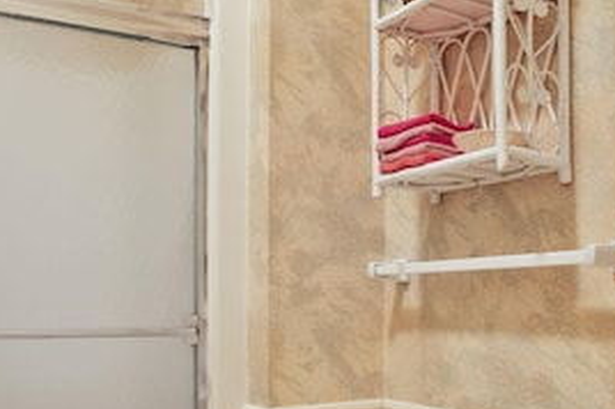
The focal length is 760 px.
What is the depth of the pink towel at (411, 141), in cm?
138.6
